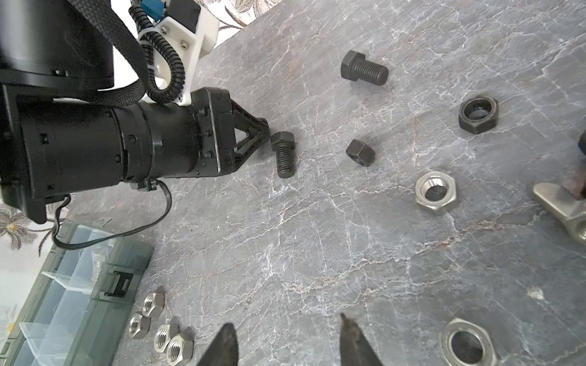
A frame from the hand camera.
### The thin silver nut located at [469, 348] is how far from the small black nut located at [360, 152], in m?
0.128m

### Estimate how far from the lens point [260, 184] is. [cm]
29.1cm

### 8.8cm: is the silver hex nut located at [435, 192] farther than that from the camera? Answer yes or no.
Yes

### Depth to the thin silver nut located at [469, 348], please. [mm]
147mm

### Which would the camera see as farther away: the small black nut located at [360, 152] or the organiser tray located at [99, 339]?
The organiser tray

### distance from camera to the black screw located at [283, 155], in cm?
26.9cm

